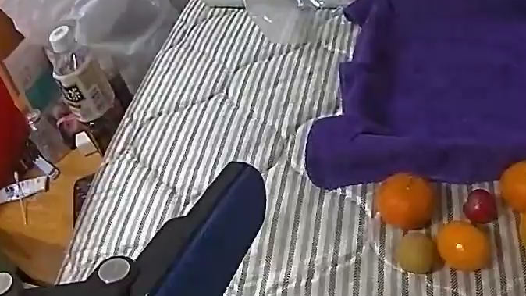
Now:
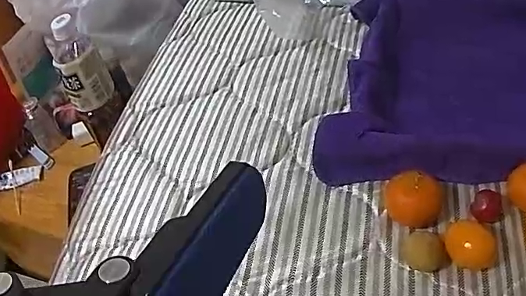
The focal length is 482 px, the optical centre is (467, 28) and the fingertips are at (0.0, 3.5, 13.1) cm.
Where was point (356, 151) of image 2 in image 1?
[349, 153]
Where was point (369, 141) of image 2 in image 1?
[362, 144]
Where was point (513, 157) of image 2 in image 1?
[508, 155]
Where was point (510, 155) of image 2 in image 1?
[505, 153]
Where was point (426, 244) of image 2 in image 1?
[419, 246]
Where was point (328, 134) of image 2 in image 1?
[320, 138]
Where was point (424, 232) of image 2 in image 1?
[416, 234]
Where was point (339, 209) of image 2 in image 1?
[333, 212]
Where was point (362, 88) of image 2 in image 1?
[354, 90]
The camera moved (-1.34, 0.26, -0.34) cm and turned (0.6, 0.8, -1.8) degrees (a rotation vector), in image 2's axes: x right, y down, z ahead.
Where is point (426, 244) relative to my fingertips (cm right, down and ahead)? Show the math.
In image 1: (419, 246)
Lens distortion: too large to triangulate
Estimated depth ~ 28.0 cm
Right of the camera ~ -2.6 cm
Down from the camera ~ 13.5 cm
Offset = (right, down, depth) - fingertips = (-2.6, 13.5, 28.0) - (0.0, 3.5, 13.1) = (-2.6, 10.0, 14.9) cm
Between the fingers? no
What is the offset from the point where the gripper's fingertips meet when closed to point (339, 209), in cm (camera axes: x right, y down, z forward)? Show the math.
In image 1: (333, 212)
Lens distortion: too large to triangulate
Estimated depth ~ 31.6 cm
Right of the camera ~ -9.0 cm
Down from the camera ~ 12.8 cm
Offset = (right, down, depth) - fingertips = (-9.0, 12.8, 31.6) - (0.0, 3.5, 13.1) = (-9.0, 9.3, 18.5) cm
Between the fingers? no
